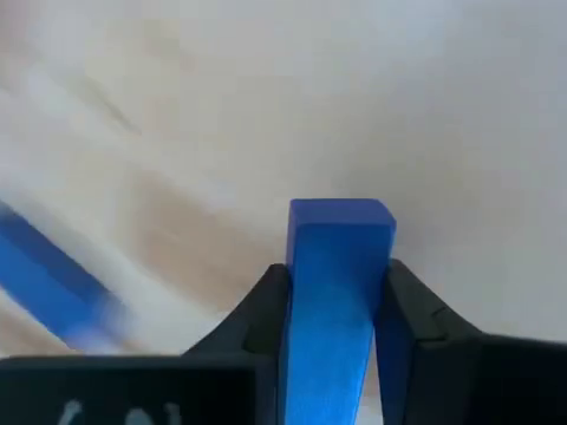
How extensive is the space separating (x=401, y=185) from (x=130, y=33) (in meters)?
0.10

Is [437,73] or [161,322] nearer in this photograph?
[437,73]

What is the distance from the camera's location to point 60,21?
0.14 metres

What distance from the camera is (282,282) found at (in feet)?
0.30

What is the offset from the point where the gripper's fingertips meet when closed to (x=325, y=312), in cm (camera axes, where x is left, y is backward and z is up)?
(-0.1, 1.5, -0.5)

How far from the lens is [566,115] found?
0.333 ft

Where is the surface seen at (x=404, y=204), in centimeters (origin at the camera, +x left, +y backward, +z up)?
(-3.7, -12.0, 0.2)

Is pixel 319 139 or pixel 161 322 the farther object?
pixel 161 322

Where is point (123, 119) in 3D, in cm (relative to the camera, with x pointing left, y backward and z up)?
(5.9, -14.1, 3.4)

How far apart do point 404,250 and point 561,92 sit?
60mm

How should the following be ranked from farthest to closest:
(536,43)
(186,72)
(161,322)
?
(161,322) > (186,72) > (536,43)

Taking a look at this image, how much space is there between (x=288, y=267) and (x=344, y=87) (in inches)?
2.24

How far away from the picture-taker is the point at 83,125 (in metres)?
0.15

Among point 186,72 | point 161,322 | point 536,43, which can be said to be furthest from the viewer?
point 161,322

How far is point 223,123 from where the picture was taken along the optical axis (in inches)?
5.13

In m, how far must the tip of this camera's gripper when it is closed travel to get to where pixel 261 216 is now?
0.04

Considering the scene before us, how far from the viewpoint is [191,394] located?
36 mm

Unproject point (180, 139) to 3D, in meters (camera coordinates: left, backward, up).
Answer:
(0.037, -0.137, 0.026)

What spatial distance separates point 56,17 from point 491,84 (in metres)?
0.15

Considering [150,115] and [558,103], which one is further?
[150,115]

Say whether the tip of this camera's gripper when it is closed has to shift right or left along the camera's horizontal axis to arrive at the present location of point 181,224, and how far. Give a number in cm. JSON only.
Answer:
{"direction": "left", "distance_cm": 4.8}

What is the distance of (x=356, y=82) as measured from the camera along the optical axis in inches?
4.52

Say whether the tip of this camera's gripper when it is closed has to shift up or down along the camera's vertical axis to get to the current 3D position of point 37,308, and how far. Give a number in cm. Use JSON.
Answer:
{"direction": "down", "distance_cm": 2.2}

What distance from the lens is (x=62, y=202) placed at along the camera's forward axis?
0.16 metres

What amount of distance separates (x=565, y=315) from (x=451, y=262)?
35 millimetres

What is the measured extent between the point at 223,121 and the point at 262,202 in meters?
0.03

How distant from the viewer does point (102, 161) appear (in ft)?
0.49
